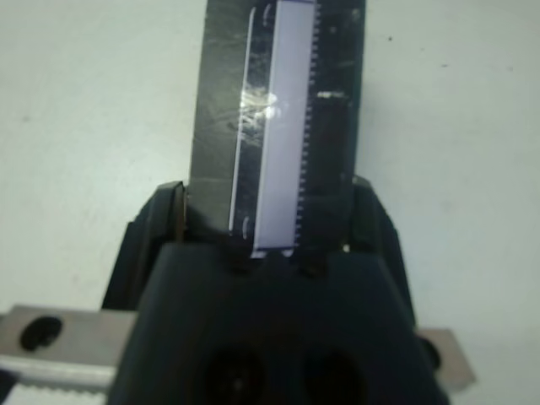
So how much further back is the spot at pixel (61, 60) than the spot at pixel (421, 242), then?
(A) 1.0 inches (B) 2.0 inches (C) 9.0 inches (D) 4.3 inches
(A) 1.0 inches
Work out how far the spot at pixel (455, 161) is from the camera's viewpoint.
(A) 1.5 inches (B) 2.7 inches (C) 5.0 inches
(C) 5.0 inches
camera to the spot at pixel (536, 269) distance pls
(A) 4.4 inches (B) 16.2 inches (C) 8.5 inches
(A) 4.4 inches
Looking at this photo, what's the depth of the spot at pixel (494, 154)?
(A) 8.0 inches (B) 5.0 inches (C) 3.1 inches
(B) 5.0 inches
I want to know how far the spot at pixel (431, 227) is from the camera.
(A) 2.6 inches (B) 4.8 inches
(B) 4.8 inches
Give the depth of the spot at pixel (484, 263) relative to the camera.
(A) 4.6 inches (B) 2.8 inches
(A) 4.6 inches
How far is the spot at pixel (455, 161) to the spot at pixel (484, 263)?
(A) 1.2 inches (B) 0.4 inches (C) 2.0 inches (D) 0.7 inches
(C) 2.0 inches
